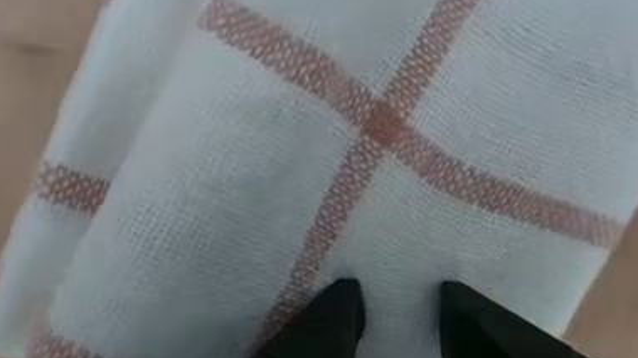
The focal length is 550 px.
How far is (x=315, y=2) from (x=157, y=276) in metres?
0.057

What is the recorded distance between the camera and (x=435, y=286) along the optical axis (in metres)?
0.107

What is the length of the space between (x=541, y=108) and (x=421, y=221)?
0.033 metres

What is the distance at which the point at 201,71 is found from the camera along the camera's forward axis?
0.101 meters

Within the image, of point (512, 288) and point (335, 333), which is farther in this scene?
point (512, 288)

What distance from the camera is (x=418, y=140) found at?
4.15 inches

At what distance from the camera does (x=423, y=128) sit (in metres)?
0.105

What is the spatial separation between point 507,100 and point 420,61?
0.062 ft

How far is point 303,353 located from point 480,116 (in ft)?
0.195

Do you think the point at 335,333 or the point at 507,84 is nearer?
the point at 335,333

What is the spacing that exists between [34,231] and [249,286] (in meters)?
0.040

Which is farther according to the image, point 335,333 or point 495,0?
point 495,0

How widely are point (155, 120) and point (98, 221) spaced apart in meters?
0.021

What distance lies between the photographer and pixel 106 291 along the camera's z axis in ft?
0.327

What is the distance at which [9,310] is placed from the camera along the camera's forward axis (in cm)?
10.2

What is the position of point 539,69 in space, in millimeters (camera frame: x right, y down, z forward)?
(43, -21, 106)

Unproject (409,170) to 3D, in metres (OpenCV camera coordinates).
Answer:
(0.018, -0.002, 0.106)

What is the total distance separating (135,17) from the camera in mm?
100

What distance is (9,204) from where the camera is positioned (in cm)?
10.1

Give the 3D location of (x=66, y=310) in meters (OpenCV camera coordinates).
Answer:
(-0.046, 0.024, 0.101)

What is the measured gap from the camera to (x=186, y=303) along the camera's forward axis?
3.98 inches
